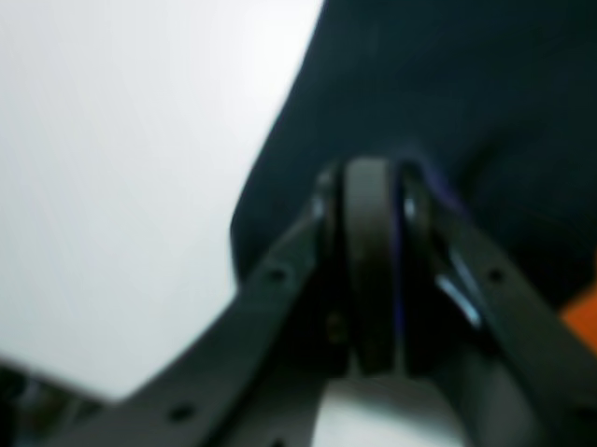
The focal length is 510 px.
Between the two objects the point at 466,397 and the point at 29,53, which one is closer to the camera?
the point at 466,397

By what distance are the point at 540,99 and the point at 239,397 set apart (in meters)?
0.169

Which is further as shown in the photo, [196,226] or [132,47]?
[132,47]

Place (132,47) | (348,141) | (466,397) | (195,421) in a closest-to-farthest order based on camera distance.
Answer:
(195,421), (466,397), (348,141), (132,47)

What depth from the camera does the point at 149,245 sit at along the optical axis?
0.242m

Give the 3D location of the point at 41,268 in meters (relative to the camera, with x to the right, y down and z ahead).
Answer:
(-0.119, 0.022, 0.267)

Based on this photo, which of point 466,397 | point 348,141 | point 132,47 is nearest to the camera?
point 466,397

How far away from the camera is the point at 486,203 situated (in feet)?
0.583

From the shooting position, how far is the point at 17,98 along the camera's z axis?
0.332 m

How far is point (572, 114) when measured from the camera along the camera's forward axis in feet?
0.573

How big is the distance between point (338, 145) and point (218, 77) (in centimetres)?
8.2

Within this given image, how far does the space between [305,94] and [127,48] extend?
12.5 cm

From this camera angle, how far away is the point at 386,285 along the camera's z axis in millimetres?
96

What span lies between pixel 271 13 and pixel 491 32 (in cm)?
11.3

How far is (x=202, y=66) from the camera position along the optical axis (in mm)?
271

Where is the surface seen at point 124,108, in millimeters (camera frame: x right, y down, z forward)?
(-87, -59, 285)

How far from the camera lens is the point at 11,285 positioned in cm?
26.9

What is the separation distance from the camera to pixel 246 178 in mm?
230

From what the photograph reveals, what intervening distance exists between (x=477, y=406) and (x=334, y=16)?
0.665 feet

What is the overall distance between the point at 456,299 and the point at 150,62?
9.93 inches

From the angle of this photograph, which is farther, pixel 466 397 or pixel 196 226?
pixel 196 226

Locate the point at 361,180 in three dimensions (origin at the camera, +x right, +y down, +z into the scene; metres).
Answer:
(0.013, -0.009, 0.103)

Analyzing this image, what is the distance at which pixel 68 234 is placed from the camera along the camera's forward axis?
0.268 metres
